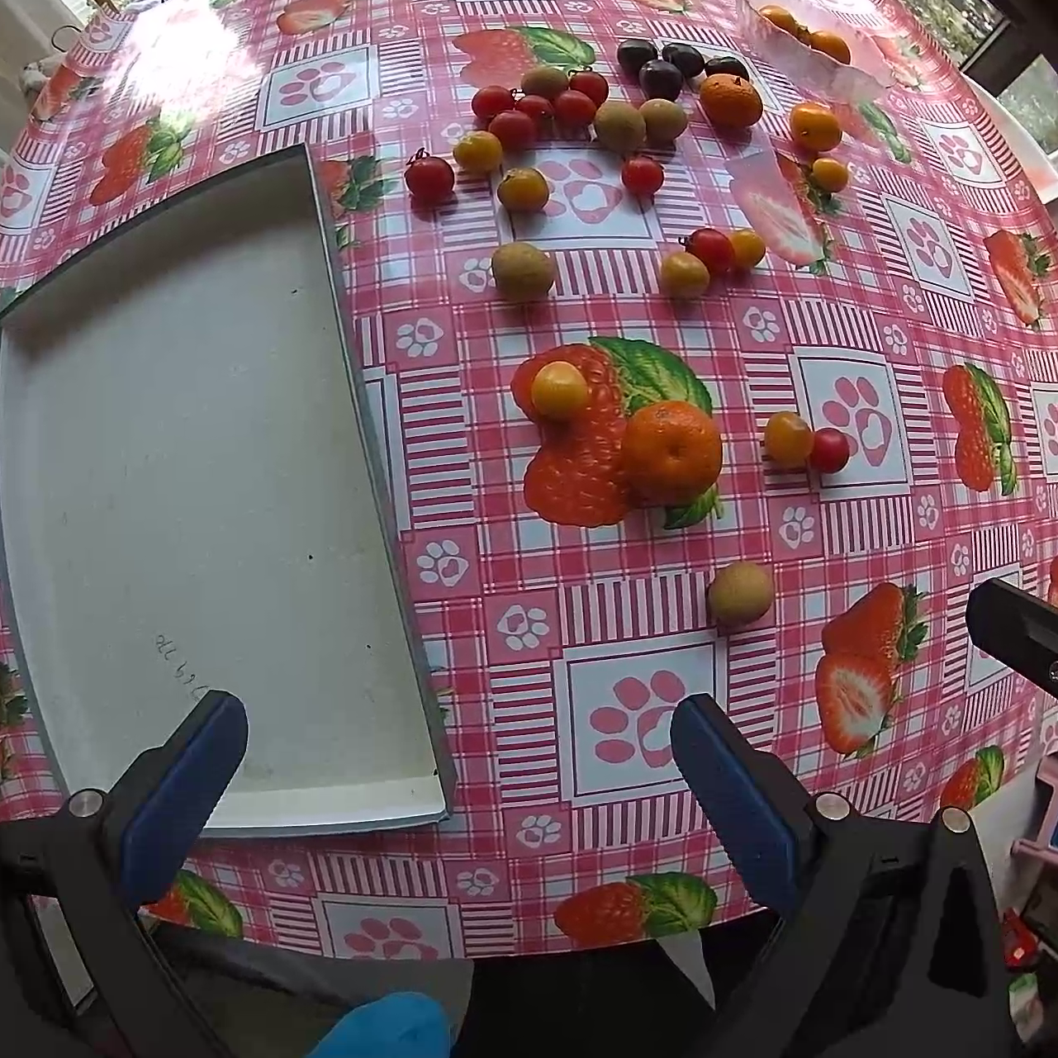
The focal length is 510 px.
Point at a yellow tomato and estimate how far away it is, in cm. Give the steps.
Location: (561, 388)
Opposite edges: (545, 366), (572, 420)
Size in the image = √((572 − 545)² + (420 − 366)²) = 60 px
Actual size ≈ 2.3 cm
Distance from the camera = focal length × actual size ÷ size in the image = 510 × 2.3 ÷ 60 = 19.6 cm
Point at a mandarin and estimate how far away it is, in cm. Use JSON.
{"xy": [672, 448], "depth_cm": 16.6}
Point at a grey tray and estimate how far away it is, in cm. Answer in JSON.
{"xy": [187, 480], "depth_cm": 21.1}
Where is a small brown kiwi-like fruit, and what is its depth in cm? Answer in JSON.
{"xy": [741, 594], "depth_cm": 17.5}
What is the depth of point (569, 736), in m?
0.202
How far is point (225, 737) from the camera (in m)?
0.092
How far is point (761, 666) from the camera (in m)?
0.195
